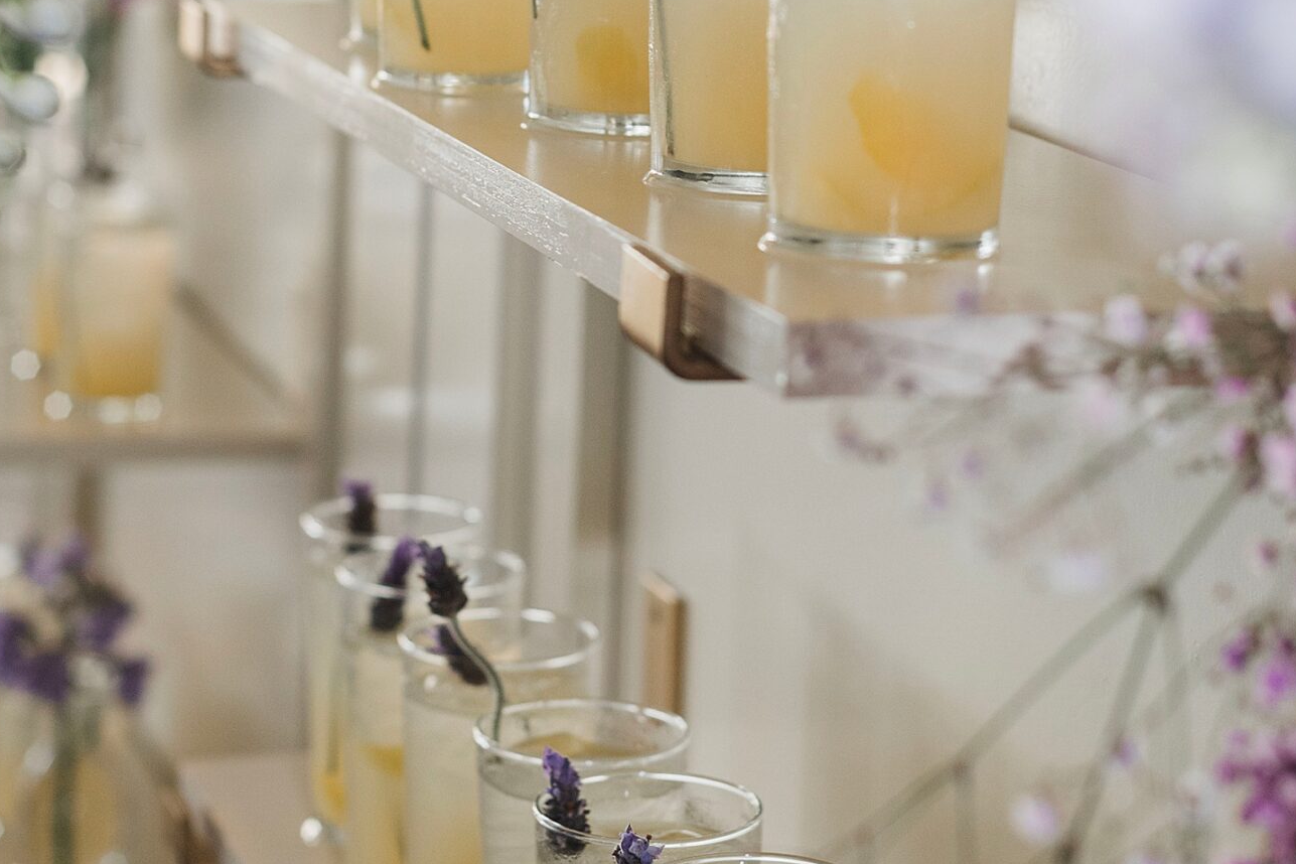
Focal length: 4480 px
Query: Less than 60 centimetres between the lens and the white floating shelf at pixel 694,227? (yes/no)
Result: No
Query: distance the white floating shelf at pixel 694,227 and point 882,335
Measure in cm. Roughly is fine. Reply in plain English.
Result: Taking depth into account, the white floating shelf at pixel 694,227 and point 882,335 are 11 centimetres apart.
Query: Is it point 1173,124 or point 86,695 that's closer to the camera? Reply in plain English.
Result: In the depth comparison of point 1173,124 and point 86,695, the closer one is point 1173,124.
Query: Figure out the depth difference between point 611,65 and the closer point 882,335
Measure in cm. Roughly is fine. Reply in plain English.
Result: From the viewpoint, point 611,65 is farther than point 882,335 by approximately 24 centimetres.
